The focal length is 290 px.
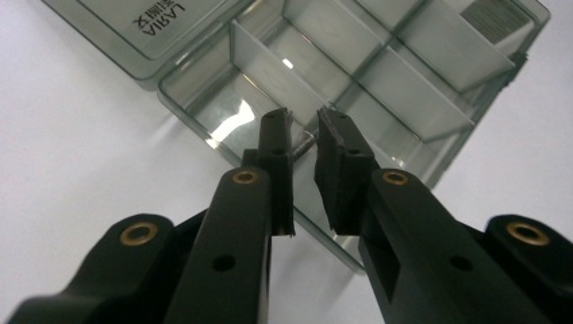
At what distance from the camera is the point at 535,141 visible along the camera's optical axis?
213 millimetres

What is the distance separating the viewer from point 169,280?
2.37 inches

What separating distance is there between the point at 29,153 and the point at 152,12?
9.9 centimetres

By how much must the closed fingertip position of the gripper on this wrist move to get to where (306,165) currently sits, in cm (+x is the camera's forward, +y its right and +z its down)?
(7.1, 0.7, 0.7)

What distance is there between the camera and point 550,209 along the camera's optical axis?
0.205 meters

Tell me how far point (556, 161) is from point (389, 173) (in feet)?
0.700

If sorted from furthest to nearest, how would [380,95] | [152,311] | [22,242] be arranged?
[380,95], [22,242], [152,311]

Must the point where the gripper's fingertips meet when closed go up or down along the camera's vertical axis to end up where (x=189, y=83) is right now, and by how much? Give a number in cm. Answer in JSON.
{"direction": "up", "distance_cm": 4.2}

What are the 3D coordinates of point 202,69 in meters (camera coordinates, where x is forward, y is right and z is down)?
(0.175, -0.051, -0.056)

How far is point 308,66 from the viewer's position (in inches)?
7.52

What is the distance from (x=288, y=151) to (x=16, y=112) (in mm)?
160

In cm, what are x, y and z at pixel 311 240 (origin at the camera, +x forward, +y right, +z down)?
(17.1, 1.4, 4.6)

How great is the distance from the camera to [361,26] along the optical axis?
15.7cm

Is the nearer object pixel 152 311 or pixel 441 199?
pixel 152 311

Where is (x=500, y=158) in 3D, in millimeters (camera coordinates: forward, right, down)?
(205, 151, -3)

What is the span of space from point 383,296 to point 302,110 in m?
0.114

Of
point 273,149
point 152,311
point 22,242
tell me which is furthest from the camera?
point 22,242

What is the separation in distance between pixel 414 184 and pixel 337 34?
0.127m

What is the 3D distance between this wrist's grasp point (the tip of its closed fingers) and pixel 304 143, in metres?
0.073

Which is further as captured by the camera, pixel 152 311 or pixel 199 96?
pixel 199 96

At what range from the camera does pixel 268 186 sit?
0.077 meters

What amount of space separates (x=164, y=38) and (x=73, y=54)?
5.7cm

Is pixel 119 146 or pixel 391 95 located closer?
pixel 119 146

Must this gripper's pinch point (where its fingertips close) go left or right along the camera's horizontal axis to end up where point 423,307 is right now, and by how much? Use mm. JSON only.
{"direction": "right", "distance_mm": 20}

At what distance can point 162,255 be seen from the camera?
5.8 cm

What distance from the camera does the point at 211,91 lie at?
0.175m

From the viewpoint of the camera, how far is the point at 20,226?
0.145 metres
